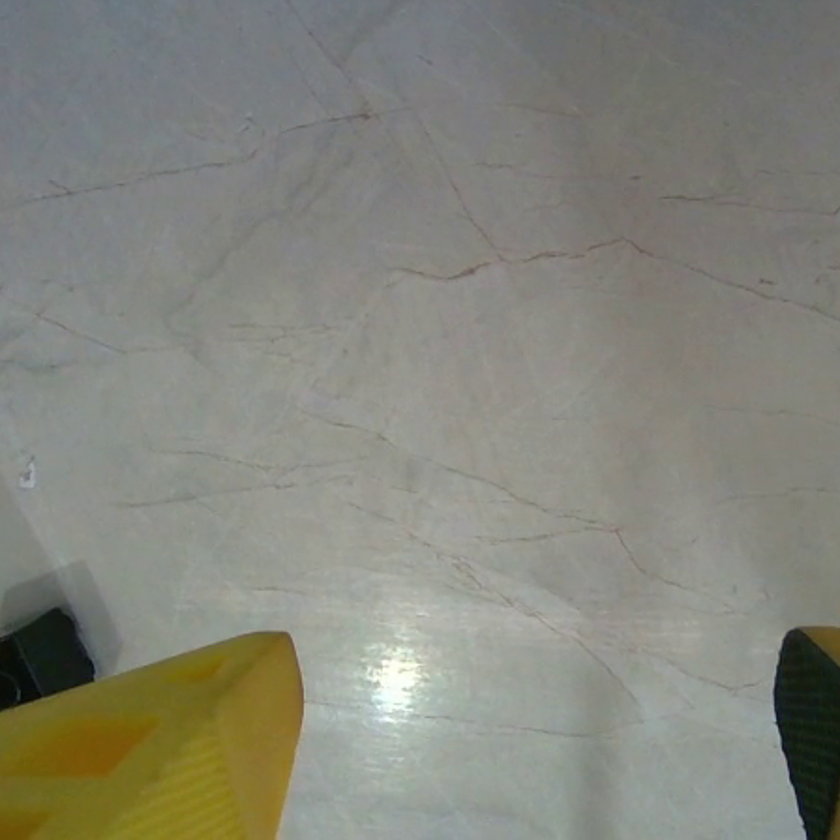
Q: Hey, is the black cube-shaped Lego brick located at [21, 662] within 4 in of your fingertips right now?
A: nope
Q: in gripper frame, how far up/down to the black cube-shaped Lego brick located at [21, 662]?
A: down by 3.9 in
